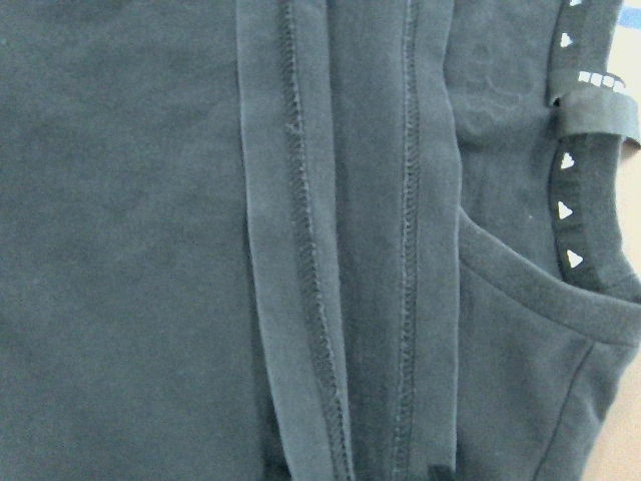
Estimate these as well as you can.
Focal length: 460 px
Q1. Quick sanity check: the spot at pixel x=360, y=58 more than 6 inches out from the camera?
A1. Yes

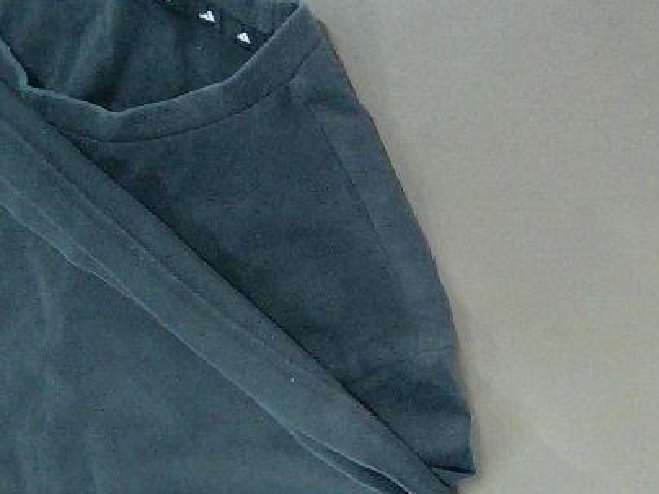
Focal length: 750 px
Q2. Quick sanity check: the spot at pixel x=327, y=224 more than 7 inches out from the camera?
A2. Yes

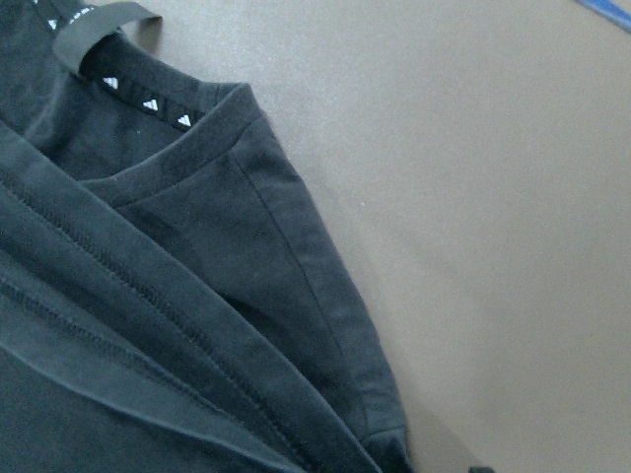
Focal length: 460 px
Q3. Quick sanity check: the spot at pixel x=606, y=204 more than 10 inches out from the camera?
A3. No

